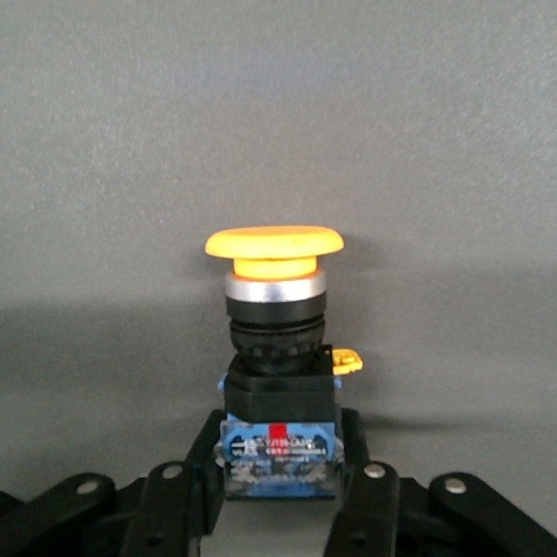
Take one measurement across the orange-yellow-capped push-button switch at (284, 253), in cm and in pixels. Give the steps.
Real size: about 3.6 cm
Endpoints: (207, 253), (330, 253)
Size in pixels = 330 - 207 = 123 px
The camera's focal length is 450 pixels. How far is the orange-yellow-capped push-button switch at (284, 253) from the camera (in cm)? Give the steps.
Depth = focal length * real size / size in pixels = 450 * 3.6 / 123 = 13.2 cm
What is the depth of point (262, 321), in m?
0.126
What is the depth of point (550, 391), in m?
0.156
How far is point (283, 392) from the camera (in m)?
0.128
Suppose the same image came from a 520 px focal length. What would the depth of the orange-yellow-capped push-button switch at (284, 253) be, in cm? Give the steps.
Depth = focal length * real size / size in pixels = 520 * 3.6 / 123 = 15.2 cm
